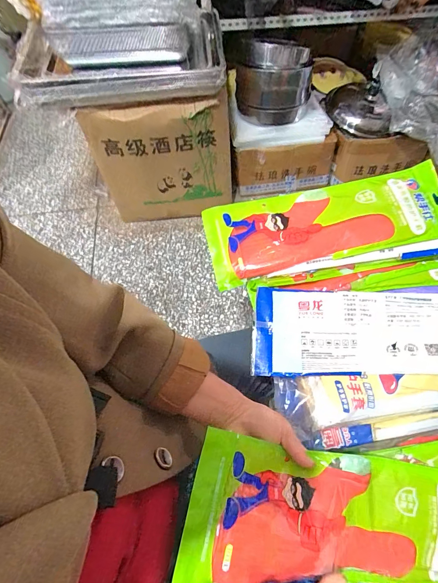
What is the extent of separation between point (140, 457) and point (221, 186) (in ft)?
3.93

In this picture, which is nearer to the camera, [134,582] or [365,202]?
[134,582]

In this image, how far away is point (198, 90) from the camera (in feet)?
3.33

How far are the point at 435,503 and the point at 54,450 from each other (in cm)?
48.0

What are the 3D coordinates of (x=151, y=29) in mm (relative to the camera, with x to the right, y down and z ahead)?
(-174, -711, 969)

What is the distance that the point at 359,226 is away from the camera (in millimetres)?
549

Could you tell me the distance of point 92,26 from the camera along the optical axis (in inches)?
37.68

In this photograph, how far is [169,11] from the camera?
927mm

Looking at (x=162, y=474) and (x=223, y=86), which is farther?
(x=223, y=86)

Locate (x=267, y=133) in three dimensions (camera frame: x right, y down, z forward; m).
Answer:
(0.206, -0.626, 1.330)

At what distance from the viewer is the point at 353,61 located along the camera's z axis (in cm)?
181.3

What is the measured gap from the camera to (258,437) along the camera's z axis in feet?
1.22

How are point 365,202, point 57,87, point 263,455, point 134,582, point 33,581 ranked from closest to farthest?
point 33,581 → point 134,582 → point 263,455 → point 365,202 → point 57,87

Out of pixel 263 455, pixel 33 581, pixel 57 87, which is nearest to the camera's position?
pixel 33 581

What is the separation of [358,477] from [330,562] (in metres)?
0.10

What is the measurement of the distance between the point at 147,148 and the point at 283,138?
56.3cm

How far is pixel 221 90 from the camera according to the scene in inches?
40.34

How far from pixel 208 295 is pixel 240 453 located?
912 mm

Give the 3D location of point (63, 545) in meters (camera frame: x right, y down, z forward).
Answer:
(-0.081, 0.136, 0.165)

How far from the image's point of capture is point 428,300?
0.52 meters

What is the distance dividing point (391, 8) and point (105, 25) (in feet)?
3.53

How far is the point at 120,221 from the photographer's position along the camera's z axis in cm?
147.5

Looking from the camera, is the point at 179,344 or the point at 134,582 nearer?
the point at 134,582
